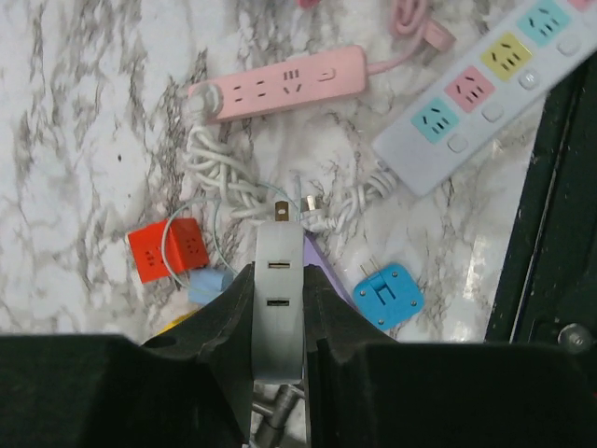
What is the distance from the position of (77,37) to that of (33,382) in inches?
22.94

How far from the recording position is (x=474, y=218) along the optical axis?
0.38 m

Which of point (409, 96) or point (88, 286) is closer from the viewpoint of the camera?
point (409, 96)

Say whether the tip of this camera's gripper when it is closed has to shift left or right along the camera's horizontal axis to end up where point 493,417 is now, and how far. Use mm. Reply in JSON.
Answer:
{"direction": "right", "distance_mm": 22}

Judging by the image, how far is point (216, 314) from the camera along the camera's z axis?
9.3cm

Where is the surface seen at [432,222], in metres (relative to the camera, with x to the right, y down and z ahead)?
(0.140, -0.006, 0.388)

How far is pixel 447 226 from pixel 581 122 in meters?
0.16

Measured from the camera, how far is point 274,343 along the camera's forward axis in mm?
113

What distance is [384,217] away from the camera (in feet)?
1.31

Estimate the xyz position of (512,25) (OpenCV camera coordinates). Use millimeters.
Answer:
(197, -189, 337)

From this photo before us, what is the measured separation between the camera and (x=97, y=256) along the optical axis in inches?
19.06

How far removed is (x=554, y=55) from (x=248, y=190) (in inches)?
12.57

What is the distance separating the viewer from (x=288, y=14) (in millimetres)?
412

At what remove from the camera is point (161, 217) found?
0.46 m

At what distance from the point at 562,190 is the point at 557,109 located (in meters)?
0.08

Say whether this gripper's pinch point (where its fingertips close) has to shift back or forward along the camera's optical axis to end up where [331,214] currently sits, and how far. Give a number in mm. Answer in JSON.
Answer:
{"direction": "forward", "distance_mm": 263}

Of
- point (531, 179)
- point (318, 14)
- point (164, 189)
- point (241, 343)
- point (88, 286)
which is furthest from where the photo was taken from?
point (88, 286)

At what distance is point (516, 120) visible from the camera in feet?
1.20

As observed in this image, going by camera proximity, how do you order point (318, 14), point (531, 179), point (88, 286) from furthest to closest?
1. point (88, 286)
2. point (318, 14)
3. point (531, 179)

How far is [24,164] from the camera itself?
504 millimetres

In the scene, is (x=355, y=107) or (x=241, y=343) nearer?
(x=241, y=343)

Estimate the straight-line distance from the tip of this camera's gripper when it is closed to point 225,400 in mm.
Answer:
71

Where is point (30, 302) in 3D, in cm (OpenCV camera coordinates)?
(-38.5, 10.6, 51.3)

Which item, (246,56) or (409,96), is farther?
(246,56)

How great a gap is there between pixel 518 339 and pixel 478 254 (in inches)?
3.84

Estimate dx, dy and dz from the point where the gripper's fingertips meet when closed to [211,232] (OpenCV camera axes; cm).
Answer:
(-10.3, -1.3, 29.7)

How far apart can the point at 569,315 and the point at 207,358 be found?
16.47 inches
